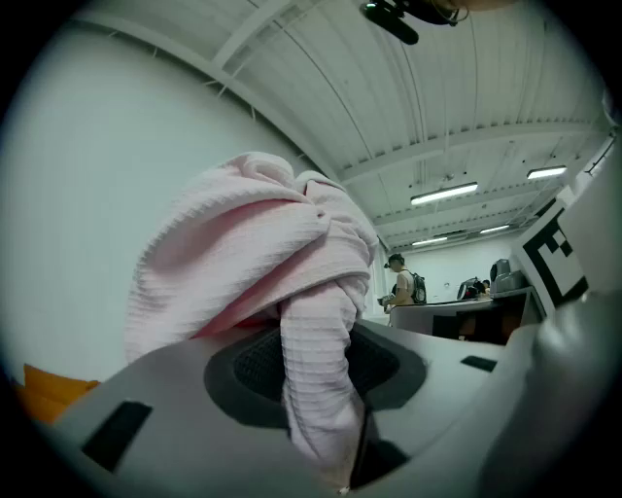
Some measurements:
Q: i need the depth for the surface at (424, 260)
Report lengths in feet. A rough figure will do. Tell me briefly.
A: Maybe 13 feet.
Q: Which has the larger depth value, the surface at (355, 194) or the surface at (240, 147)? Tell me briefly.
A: The more distant is the surface at (355, 194).
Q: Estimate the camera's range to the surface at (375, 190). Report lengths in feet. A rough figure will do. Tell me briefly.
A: Depth: 8 feet.
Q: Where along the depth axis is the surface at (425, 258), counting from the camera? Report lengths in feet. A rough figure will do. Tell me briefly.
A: It's about 13 feet away.
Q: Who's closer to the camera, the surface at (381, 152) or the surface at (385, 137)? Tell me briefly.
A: The surface at (385, 137), I think.
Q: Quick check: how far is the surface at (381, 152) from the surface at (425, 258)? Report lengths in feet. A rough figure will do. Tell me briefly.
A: That's roughly 13 feet.
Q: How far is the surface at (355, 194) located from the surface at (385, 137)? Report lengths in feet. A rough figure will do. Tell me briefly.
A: I'd say 4 feet.
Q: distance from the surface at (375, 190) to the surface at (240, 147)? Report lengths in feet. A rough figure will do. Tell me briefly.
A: Roughly 7 feet in a straight line.
